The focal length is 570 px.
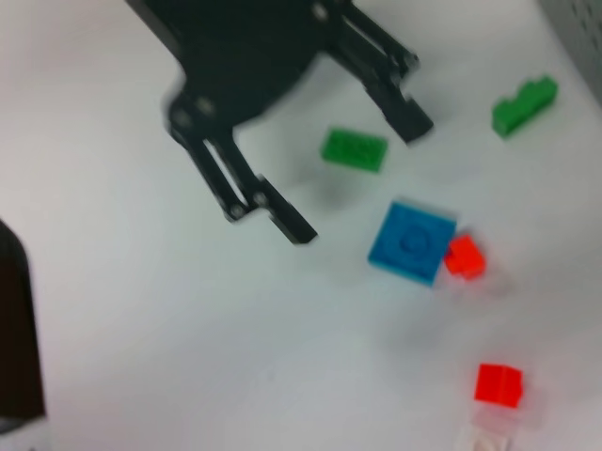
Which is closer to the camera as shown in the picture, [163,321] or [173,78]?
[163,321]

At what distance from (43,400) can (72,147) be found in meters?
0.144

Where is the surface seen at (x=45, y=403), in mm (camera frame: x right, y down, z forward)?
(-128, 86, 283)

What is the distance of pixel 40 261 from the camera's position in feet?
1.030

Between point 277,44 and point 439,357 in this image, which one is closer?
point 277,44

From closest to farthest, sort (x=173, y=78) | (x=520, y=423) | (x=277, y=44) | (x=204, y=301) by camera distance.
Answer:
(x=277, y=44)
(x=520, y=423)
(x=204, y=301)
(x=173, y=78)

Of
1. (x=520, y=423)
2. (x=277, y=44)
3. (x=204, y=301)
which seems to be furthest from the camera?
(x=204, y=301)

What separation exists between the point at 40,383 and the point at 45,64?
20.3 centimetres

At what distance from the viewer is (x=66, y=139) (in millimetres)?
342

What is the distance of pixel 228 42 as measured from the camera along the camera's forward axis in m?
0.195

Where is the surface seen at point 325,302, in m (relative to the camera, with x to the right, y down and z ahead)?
(0.009, 0.035, 0.270)

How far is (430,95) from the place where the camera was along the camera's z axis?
0.299 metres

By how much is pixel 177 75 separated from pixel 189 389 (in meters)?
0.183

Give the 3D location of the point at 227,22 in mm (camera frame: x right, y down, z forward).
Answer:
(-27, -70, 194)

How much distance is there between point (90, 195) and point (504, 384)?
23.5cm

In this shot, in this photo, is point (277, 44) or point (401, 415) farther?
point (401, 415)

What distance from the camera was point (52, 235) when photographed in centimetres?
31.9

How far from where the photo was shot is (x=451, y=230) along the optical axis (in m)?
0.257

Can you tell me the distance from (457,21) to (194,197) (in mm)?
172

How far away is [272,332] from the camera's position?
271 mm

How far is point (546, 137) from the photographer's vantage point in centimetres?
27.6

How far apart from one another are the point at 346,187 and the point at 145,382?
137 mm

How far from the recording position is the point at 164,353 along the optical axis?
278 millimetres
